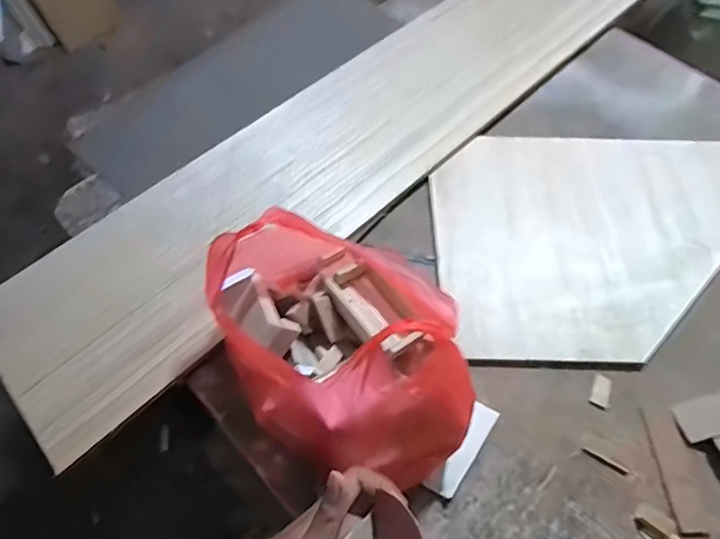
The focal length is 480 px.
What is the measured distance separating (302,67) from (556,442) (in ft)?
3.266

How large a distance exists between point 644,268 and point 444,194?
1.137ft

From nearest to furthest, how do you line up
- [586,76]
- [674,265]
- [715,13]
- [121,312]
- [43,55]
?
[121,312], [674,265], [586,76], [715,13], [43,55]

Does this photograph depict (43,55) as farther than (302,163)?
Yes

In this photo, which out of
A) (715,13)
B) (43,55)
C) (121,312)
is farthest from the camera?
(43,55)

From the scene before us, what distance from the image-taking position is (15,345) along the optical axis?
0.703 meters

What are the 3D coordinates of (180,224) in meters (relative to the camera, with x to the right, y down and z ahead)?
(-0.307, -0.077, 0.805)

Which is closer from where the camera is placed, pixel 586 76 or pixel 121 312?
pixel 121 312

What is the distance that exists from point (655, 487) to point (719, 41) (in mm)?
1561

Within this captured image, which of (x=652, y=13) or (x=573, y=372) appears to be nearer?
(x=573, y=372)

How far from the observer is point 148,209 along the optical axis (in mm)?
818

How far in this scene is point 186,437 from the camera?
140.2 centimetres

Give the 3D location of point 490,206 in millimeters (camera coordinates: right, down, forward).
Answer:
(233, -115, 868)

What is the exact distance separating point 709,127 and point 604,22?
312 mm

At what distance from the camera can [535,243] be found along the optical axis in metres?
0.836

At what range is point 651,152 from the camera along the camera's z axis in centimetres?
91.1

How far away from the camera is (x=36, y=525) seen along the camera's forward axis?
1246 mm

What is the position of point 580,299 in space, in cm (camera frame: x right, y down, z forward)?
(35.4, 4.6, 79.4)

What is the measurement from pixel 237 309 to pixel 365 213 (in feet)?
0.990

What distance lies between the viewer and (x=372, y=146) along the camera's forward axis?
35.13 inches

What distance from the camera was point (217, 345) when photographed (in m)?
0.716

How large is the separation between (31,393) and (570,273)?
2.754 ft

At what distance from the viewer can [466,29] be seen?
3.436 feet
